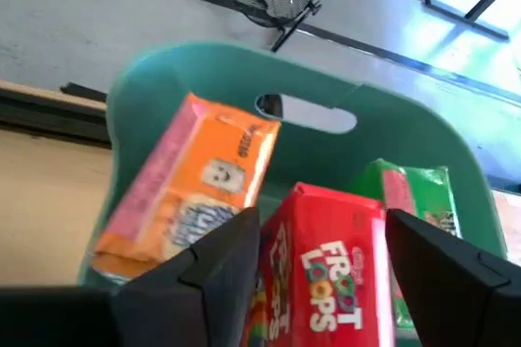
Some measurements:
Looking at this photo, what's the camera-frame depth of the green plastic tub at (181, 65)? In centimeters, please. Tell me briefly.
It's roughly 14.2 cm from the lens.
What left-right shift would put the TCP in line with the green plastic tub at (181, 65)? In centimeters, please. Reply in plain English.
6.2 cm to the left to line up with the green plastic tub at (181, 65).
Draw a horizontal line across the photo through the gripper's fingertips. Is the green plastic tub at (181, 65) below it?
No.
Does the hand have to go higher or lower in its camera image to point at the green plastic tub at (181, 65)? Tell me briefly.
Up in the wrist-cam view.
